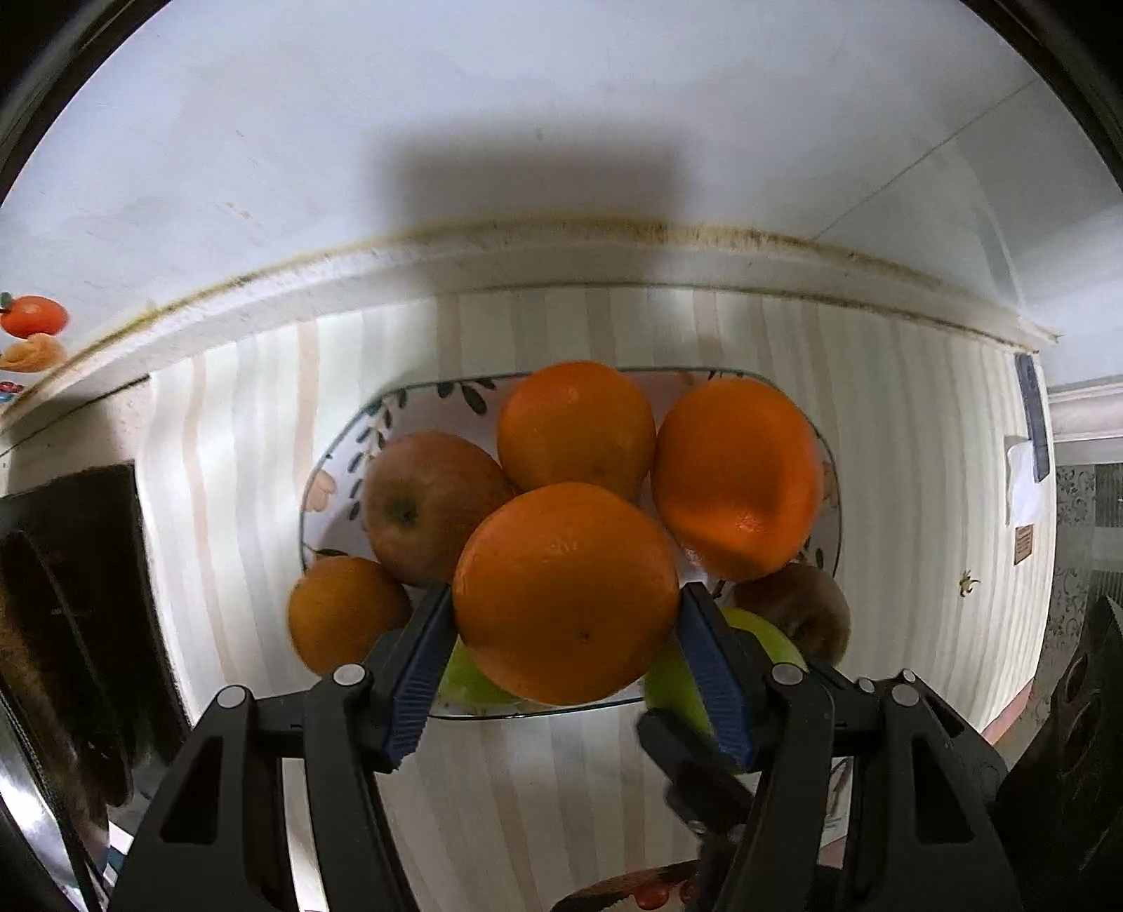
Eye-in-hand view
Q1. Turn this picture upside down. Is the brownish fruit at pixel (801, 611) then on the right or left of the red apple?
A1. left

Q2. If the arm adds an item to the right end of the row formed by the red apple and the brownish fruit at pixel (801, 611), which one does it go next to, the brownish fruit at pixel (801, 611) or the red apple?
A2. the brownish fruit

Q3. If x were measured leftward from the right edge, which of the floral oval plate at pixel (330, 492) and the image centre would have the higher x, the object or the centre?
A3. the object

